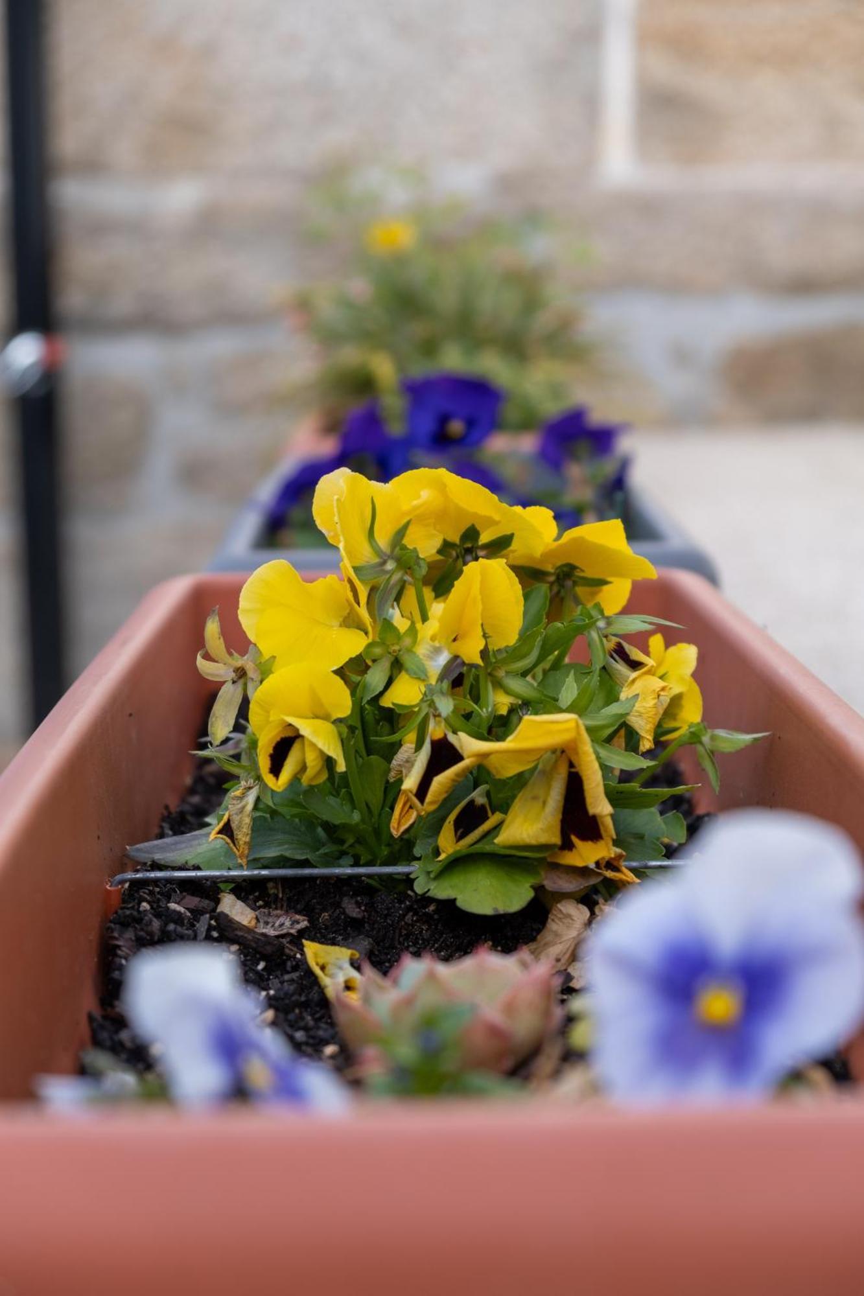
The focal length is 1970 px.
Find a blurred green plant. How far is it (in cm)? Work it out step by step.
Pixel: (437, 299)
Opposite edges: (292, 291), (588, 341)
Size in the image = √((588 - 292)² + (341 - 291)²) = 300 px
Real size ≈ 19.4 cm
Distance = focal length × real size / size in the image = 1970 × 19.4 / 300 = 127.4 cm
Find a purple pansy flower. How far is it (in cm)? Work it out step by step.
Pixel: (217, 1033)
Opposite edges: (129, 965), (339, 1110)
Size in the image = √((339 - 129)² + (1110 - 965)²) = 255 px
Real size ≈ 4.8 cm
Distance = focal length × real size / size in the image = 1970 × 4.8 / 255 = 37.1 cm
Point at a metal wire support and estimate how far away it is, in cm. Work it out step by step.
Pixel: (303, 871)
Opposite edges: (108, 882), (672, 863)
Size in the image = √((672 - 108)² + (882 - 863)²) = 564 px
Real size ≈ 15.0 cm
Distance = focal length × real size / size in the image = 1970 × 15.0 / 564 = 52.4 cm
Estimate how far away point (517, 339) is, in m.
1.26
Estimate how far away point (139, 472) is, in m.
1.56
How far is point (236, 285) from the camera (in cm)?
148.2
